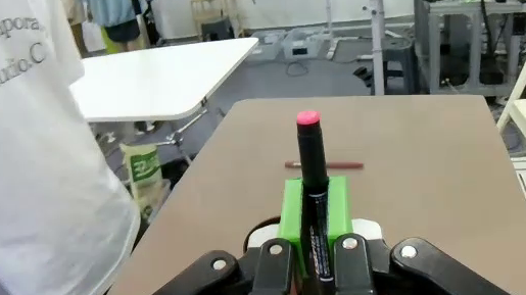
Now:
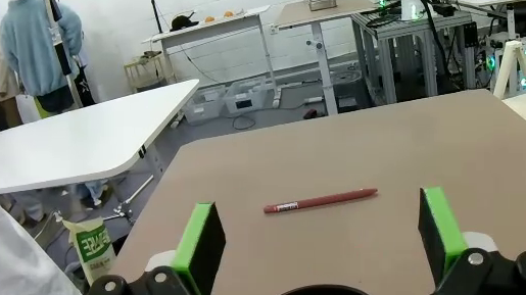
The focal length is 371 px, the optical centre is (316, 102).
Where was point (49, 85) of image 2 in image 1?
[117, 17]
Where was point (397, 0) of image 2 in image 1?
out of view
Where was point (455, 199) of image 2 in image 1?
[414, 184]
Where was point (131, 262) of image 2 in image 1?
[188, 188]
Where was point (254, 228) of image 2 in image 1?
[276, 176]
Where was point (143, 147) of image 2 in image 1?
[205, 98]
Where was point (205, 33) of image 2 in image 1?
out of view
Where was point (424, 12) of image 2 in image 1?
out of view
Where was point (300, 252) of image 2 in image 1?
hidden
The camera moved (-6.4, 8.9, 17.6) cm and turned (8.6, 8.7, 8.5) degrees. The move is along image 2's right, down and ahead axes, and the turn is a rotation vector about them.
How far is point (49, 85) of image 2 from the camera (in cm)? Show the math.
Match in image 1: (117, 17)
Lens distortion: too large to triangulate
Depth by eye: about 208.2 cm
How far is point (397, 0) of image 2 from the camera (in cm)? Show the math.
Match in image 1: out of view, so can't triangulate
Depth by eye: about 276.1 cm
